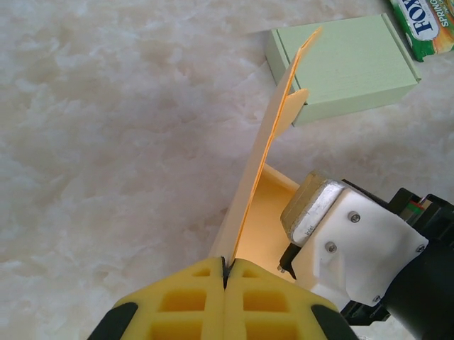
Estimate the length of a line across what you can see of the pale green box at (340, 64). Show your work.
Real span ≈ 15.6 cm
Edge pixels: (275, 79), (405, 50)
Span in pixels = √((405 − 275)² + (79 − 50)²) = 133 px
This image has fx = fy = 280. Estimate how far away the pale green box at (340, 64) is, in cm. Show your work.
Distance = focal length × real span / span in pixels = 280 × 15.6 / 133 = 32.8 cm
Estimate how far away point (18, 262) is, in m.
0.26
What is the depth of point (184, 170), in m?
0.30
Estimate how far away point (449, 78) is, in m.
0.38
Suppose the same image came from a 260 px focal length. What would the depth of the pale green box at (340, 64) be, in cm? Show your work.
Distance = focal length × real span / span in pixels = 260 × 15.6 / 133 = 30.5 cm
